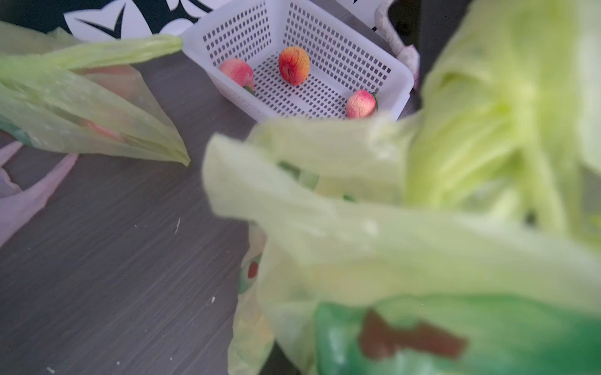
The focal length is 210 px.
Taking depth into account, pixel (91,229) and the white basket near (325,32) are fifty-one centimetres apart.
The segment joining pixel (97,134) and pixel (285,27) has a length of forty centimetres.
The white basket near (325,32) is at a depth of forty-four centimetres.
Measured in 3D, the distance from pixel (316,77) to pixel (132,195) is forty-two centimetres.
